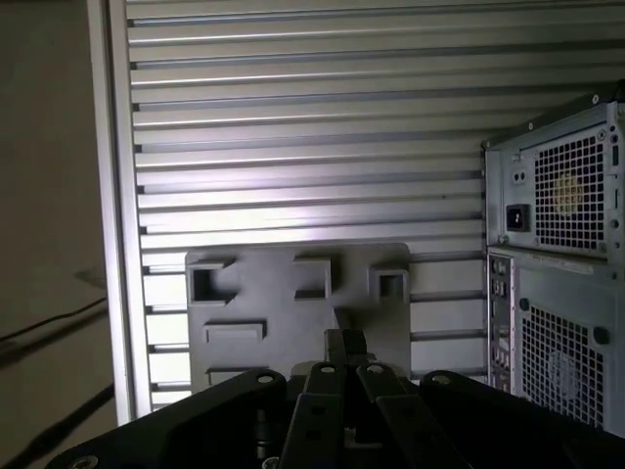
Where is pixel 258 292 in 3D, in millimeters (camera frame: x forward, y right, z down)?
(375, -52, 56)

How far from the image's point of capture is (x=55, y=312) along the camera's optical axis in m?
1.189

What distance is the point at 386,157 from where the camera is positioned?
37.4cm

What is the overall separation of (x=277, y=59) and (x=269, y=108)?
0.047m

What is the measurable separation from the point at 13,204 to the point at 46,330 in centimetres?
40.4

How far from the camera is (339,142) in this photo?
37.4cm

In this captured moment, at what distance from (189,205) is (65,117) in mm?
1064

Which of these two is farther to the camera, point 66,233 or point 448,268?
point 66,233

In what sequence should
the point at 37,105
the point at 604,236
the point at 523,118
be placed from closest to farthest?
the point at 604,236
the point at 523,118
the point at 37,105

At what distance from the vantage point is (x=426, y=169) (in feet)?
1.229

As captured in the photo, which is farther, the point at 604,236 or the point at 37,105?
the point at 37,105

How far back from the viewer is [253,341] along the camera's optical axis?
374mm

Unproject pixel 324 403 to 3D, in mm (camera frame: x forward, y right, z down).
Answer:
(95, 3, 42)

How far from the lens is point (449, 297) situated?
15.06 inches

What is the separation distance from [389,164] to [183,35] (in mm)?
233

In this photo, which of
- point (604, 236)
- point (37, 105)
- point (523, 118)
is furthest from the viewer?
point (37, 105)

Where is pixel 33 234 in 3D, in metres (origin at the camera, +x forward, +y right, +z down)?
(1.185, -0.864, 0.000)

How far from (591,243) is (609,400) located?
9.5 centimetres

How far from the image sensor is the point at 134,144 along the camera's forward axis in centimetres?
37.8

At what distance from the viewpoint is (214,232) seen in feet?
1.245

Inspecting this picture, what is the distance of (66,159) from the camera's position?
1.173 meters

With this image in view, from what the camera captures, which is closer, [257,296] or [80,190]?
[257,296]

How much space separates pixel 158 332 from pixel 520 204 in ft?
1.180
